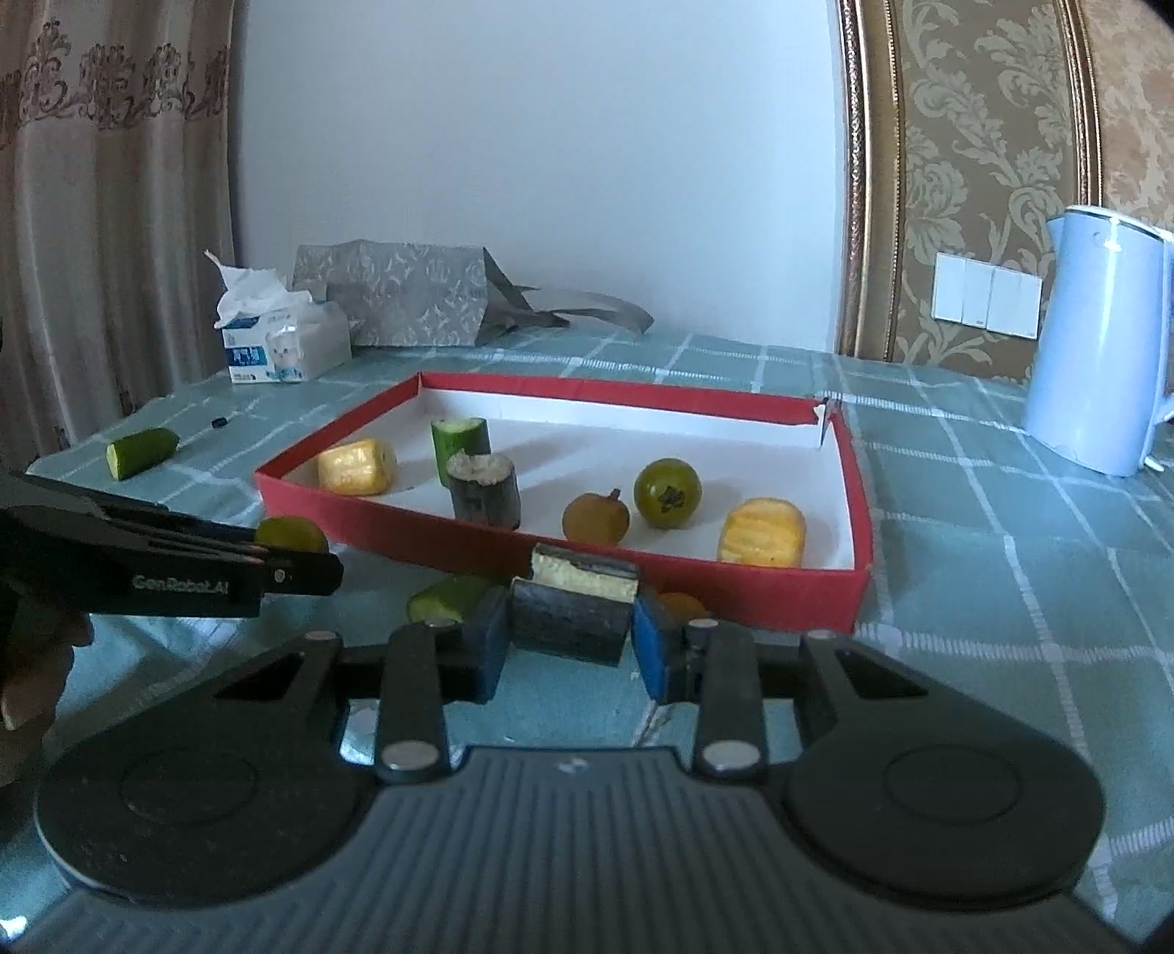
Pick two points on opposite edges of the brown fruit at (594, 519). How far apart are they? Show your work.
Real span ~ 3.2 cm
Opposite edges: (561, 524), (629, 515)
Span in the image = sqrt((629 - 561)**2 + (524 - 515)**2) = 69 px
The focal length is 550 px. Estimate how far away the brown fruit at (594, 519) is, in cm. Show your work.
Depth = focal length * real span / span in the image = 550 * 3.2 / 69 = 25.5 cm
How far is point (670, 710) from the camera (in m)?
0.177
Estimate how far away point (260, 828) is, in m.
0.039
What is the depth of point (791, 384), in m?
0.487
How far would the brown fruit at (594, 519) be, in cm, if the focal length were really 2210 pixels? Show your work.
Depth = focal length * real span / span in the image = 2210 * 3.2 / 69 = 102.5 cm
